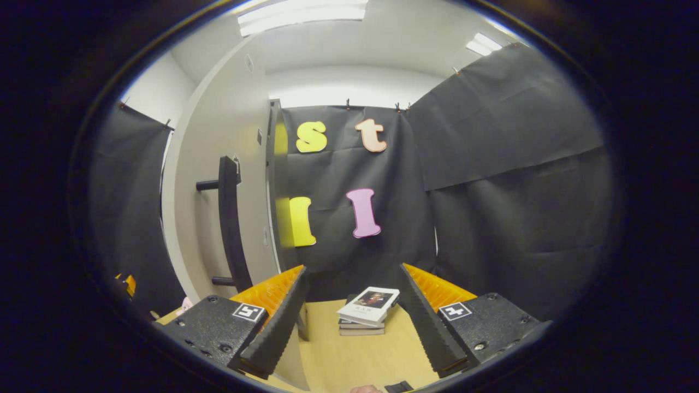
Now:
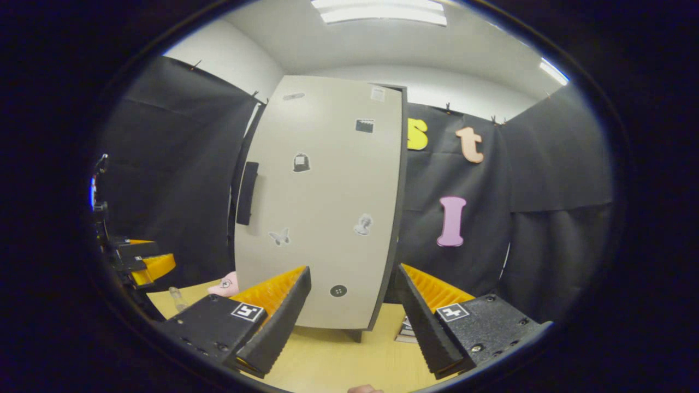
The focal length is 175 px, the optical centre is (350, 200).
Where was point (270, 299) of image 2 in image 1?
on the gripper
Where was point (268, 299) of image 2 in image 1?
on the gripper
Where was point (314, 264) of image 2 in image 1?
hidden
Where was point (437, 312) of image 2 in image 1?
on the gripper
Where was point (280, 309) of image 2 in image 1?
on the gripper
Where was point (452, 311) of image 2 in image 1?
on the gripper
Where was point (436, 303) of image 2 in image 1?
on the gripper
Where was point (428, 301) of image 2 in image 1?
on the gripper
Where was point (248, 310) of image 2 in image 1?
on the gripper
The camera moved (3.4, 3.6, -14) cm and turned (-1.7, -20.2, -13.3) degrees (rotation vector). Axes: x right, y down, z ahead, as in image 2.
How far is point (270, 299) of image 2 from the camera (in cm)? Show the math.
In image 1: it moves with the camera, so can't triangulate
Depth by eye ≈ 8.5 cm
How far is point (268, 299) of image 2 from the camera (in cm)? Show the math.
In image 1: it moves with the camera, so can't triangulate
Depth by eye ≈ 8.5 cm
